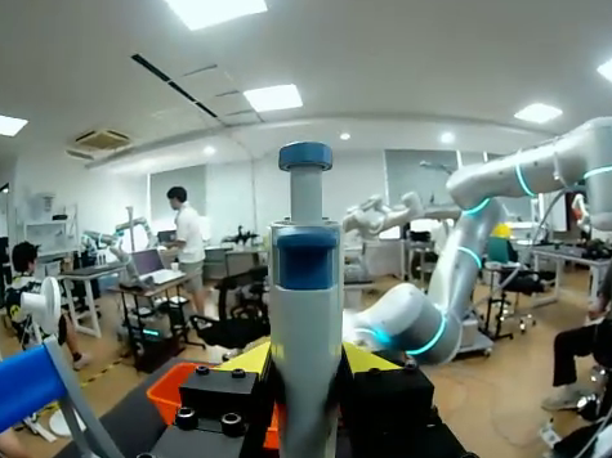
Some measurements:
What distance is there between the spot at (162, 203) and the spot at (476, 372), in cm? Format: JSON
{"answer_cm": 612.7}

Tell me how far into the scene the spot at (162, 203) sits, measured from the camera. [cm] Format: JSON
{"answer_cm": 545.5}

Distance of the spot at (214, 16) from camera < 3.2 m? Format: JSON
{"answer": true}

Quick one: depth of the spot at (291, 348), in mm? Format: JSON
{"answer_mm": 84}

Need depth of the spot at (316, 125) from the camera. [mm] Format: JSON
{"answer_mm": 3732}

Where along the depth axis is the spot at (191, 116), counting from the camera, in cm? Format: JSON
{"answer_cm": 316.3}

